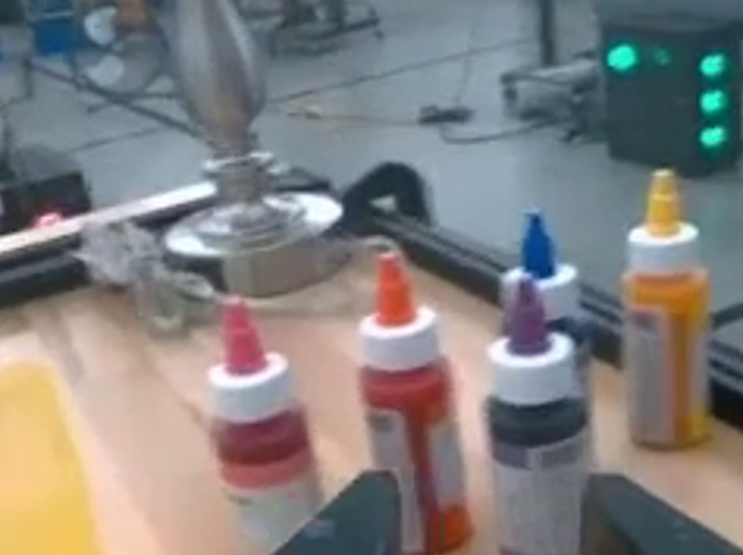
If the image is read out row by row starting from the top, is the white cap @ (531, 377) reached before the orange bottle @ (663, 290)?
no

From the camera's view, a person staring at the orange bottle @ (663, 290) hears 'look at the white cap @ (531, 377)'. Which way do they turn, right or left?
left

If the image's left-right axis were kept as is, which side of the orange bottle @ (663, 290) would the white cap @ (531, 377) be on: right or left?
left

